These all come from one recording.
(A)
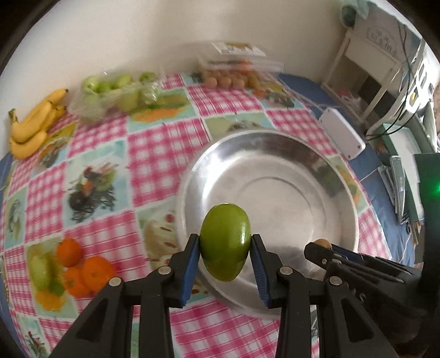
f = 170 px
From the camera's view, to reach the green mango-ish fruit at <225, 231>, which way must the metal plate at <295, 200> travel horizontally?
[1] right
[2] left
2
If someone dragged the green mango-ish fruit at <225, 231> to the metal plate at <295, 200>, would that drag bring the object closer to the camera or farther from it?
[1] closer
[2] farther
2
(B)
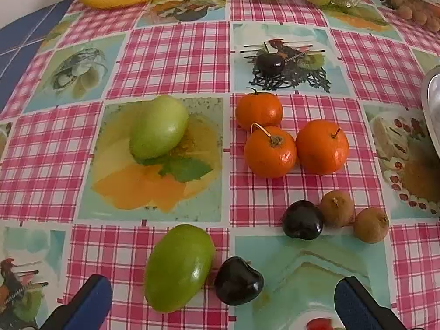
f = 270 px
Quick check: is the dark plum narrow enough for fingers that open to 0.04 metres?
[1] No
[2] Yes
2
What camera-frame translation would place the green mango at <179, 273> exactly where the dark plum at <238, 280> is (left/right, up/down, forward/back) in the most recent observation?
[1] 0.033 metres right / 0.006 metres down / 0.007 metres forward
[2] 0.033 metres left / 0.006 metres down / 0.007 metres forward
1
